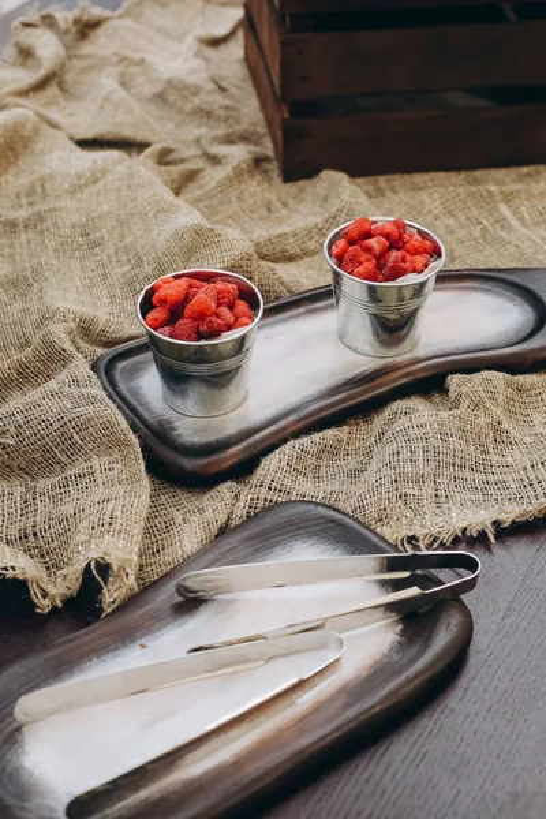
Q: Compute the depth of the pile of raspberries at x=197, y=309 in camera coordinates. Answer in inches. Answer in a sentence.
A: Measured from the camera, the pile of raspberries at x=197, y=309 is 35.8 inches away.
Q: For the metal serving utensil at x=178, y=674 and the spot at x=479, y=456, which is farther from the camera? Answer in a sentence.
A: When the metal serving utensil at x=178, y=674 and the spot at x=479, y=456 are compared by camera distance, the farther is the spot at x=479, y=456.
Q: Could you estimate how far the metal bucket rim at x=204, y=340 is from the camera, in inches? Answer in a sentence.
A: Relative to the camera, the metal bucket rim at x=204, y=340 sits at a depth of 35.7 inches.
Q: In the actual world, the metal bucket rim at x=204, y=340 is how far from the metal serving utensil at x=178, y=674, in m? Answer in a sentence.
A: As the crow flies, the metal bucket rim at x=204, y=340 to the metal serving utensil at x=178, y=674 is 0.245 metres.
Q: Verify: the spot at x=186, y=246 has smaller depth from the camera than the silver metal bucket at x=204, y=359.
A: nope
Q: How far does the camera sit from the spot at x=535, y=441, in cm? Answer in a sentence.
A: The spot at x=535, y=441 lies at roughly 94.1 centimetres from the camera.
